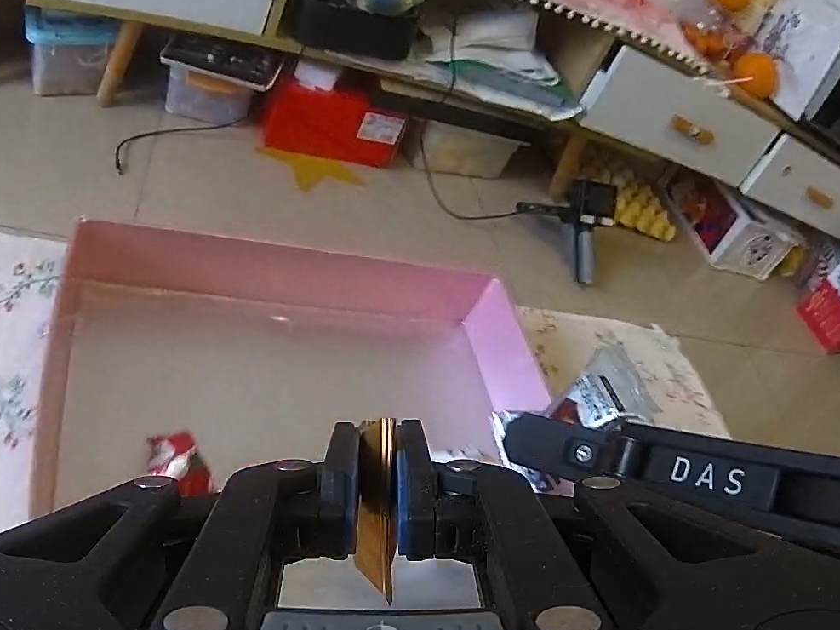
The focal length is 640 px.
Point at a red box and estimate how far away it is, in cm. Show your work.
Pixel: (337, 124)
Opposite edges: (266, 109), (401, 135)
Size in the image = sqrt((401 - 266)^2 + (135 - 109)^2) = 137 px
True size: about 23.2 cm
Distance from the camera = focal length * true size / size in the image = 640 * 23.2 / 137 = 108.4 cm
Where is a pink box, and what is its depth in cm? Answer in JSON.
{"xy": [252, 347], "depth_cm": 33.7}
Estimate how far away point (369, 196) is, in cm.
104.8
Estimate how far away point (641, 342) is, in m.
0.48
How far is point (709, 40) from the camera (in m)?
1.15
